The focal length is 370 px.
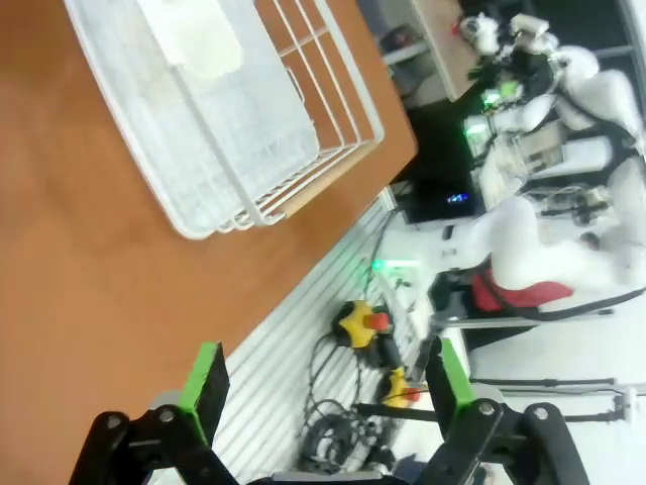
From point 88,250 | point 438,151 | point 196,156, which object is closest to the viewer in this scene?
point 88,250

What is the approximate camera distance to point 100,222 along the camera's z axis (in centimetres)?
34.6

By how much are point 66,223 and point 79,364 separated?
14.6cm

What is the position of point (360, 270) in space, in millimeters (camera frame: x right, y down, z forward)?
(93, 52, 868)

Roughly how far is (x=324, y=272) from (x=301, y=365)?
199mm

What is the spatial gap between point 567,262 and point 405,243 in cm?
41.1

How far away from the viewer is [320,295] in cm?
74.4

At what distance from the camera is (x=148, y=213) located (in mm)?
392

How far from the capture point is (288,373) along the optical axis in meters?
0.641

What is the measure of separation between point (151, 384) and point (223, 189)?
0.863 feet

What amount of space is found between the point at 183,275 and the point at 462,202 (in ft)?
6.409

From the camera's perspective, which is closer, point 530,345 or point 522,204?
point 522,204

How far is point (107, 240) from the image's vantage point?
351 millimetres

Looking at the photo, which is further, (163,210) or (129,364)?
(163,210)

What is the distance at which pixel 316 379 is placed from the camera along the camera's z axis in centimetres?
70.3

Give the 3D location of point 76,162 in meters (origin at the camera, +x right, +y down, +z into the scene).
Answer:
(-0.265, -0.093, 0.325)

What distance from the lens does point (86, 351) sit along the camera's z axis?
316mm

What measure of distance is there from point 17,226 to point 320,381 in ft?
1.985

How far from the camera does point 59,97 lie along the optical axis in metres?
0.306

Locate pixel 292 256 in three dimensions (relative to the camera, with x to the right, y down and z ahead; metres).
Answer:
(-0.046, 0.012, 0.566)

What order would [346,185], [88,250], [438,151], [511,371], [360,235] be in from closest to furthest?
[88,250], [346,185], [360,235], [438,151], [511,371]

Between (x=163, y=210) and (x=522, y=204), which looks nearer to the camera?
(x=163, y=210)

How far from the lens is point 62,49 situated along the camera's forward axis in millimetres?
303
